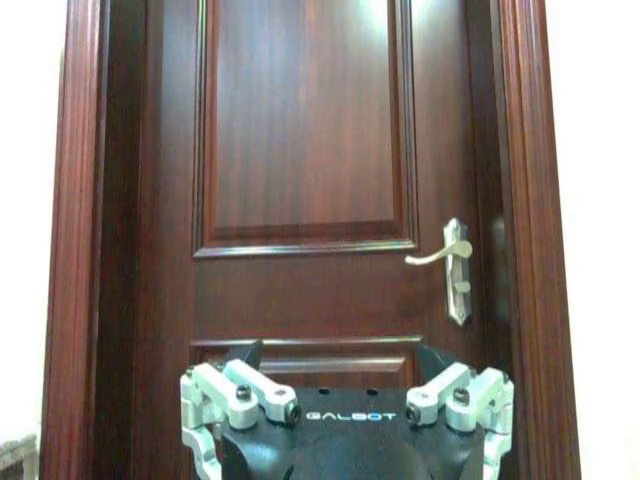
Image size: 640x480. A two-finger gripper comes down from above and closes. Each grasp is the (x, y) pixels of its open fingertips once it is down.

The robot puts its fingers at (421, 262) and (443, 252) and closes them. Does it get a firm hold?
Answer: No

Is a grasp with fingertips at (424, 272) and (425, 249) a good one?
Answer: Yes

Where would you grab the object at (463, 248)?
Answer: [[433, 244], [436, 268]]

